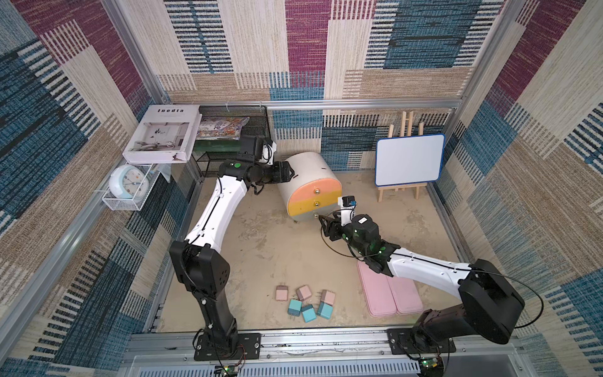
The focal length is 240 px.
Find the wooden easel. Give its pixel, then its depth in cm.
(381, 189), 107.8 cm
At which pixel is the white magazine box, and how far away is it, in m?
(170, 132), 0.772 m
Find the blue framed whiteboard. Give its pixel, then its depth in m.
(399, 160), 1.030 m
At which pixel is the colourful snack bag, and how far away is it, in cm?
(210, 128), 85.7 cm
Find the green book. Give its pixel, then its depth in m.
(210, 145), 0.973 m
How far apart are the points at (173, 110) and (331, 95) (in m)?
0.589
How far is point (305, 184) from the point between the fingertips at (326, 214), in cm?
12.9
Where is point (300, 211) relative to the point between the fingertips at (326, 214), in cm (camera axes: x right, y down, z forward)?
-9.3, -0.3, 10.3
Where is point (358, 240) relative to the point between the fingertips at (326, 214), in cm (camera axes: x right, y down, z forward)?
7.2, 5.9, -17.6
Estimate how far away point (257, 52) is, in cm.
81.5
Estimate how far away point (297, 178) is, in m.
0.885
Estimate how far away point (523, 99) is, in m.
0.710
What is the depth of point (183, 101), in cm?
95.0
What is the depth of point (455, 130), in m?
1.039
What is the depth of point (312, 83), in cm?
91.0
